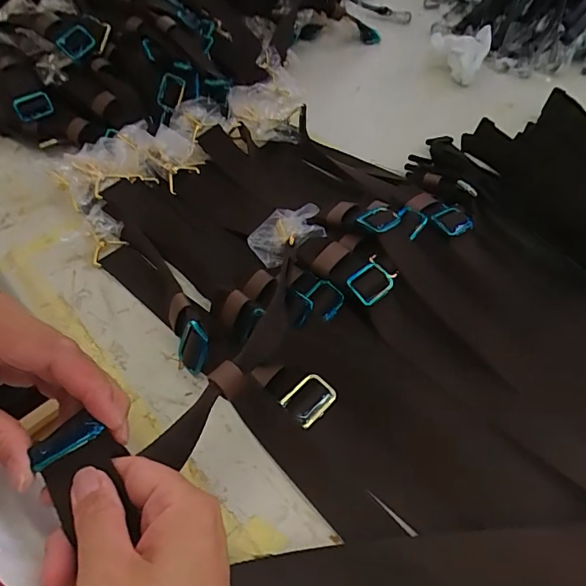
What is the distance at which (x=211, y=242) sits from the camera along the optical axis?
0.467 metres

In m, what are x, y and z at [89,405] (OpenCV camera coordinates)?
(-0.113, 0.062, 0.250)

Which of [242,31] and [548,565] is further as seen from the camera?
[242,31]

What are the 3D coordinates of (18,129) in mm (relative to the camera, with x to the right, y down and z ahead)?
(-370, -221, 608)

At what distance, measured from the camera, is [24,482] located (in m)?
0.238

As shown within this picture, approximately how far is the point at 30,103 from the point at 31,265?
264 mm

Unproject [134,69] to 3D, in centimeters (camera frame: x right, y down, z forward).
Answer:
(-22.7, -31.9, 64.4)

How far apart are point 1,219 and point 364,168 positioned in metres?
0.444

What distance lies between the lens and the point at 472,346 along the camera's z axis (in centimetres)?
40.0

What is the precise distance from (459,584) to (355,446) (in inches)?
4.18

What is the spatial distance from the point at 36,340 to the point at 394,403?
0.261 m

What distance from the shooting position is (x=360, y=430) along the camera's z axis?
35.2cm

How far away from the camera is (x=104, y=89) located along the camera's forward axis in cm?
61.8

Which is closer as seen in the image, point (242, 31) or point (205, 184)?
point (205, 184)

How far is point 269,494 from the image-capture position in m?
0.331

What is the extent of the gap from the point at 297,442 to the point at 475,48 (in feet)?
2.110

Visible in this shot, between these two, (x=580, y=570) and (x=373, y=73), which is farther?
(x=373, y=73)

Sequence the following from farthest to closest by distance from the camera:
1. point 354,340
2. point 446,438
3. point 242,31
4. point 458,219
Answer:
1. point 242,31
2. point 458,219
3. point 354,340
4. point 446,438

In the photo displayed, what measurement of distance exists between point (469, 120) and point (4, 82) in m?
0.726

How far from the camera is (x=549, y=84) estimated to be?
649mm

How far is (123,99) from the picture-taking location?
61.2cm

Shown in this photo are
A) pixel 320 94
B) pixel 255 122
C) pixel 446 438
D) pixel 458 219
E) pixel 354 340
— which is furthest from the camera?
pixel 320 94

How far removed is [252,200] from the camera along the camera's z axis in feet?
1.744
